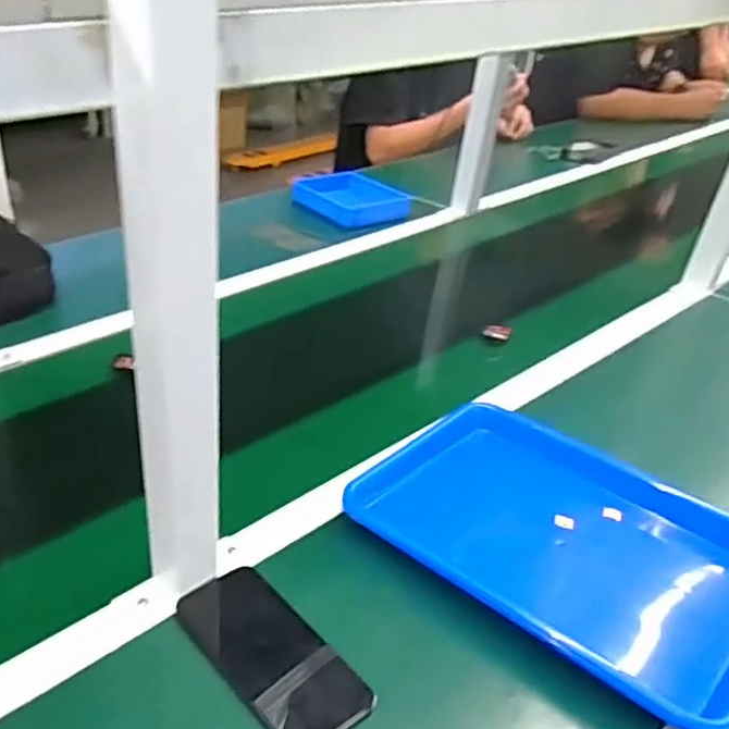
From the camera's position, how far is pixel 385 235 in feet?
4.170

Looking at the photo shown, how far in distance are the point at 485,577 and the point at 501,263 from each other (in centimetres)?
151.2

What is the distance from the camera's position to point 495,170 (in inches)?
76.28

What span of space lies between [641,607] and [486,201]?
95.8 cm

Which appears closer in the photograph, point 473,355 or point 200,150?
point 200,150

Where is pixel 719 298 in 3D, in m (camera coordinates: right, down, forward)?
(0.493, -0.081, 1.126)

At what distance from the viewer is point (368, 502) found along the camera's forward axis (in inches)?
24.67

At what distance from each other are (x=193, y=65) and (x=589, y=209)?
1.913 metres

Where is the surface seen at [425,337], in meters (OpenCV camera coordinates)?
(0.111, -0.043, 1.482)

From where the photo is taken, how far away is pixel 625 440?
1.209 meters

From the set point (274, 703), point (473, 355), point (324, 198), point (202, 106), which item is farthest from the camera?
point (324, 198)

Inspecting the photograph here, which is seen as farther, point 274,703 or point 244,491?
point 244,491

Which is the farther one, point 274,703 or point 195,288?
point 274,703

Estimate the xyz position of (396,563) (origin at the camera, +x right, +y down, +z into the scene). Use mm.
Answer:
(25, 176, 606)

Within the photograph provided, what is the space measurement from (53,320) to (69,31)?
0.676 m

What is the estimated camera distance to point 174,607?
514 mm

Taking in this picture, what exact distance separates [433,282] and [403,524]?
83.8cm

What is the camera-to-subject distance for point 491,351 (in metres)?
0.954

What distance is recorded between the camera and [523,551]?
2.057ft

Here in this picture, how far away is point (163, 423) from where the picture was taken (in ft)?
1.467

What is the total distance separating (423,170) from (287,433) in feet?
3.159

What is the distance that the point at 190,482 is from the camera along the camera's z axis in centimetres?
47.5

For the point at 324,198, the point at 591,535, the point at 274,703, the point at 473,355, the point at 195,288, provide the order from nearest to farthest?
the point at 195,288 → the point at 274,703 → the point at 591,535 → the point at 473,355 → the point at 324,198
